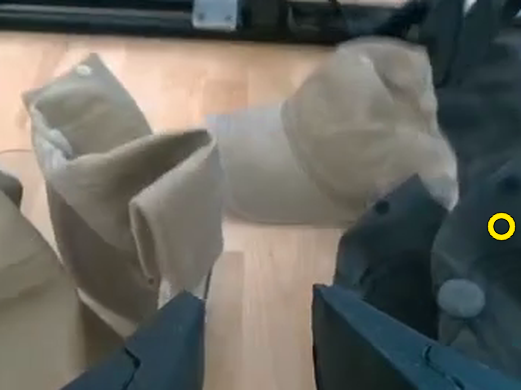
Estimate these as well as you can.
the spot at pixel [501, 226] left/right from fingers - 12.3 centimetres right
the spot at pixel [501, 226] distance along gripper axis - 10.7 centimetres
